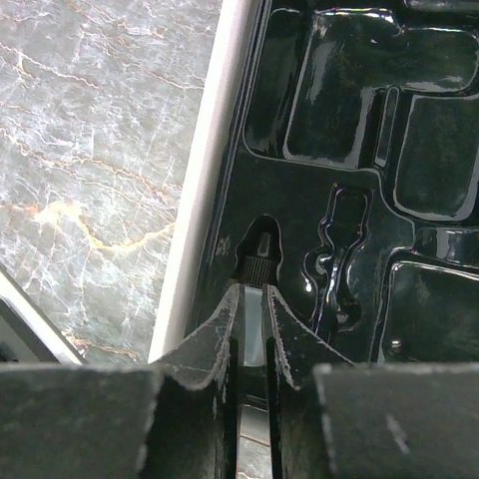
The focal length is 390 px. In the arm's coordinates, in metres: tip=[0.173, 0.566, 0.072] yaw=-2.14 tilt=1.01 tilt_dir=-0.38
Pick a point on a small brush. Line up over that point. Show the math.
Small brush: at (253, 267)
Where the gripper would land: (255, 294)
Offset right in the picture ≈ -0.001 m
Offset up in the picture ≈ 0.010 m
Picture right, in the arm's axes = (cos(yaw), sin(yaw)) = (cos(-2.14), sin(-2.14)) = (-0.539, -0.842)
Picture up, in the arm's axes = (-sin(yaw), cos(yaw)) = (0.842, -0.539)
Move = offset right × picture right + offset up × picture up = -0.001 × (-0.539, -0.842) + 0.010 × (0.842, -0.539) = (0.009, -0.005) m
Target = tip + move = (0.173, 0.566) + (0.009, -0.005) = (0.182, 0.561) m
Length of the move = √(0.009² + (-0.005)²) = 0.010 m
Lined up already (within 0.02 m)? 0.010 < 0.02, so yes
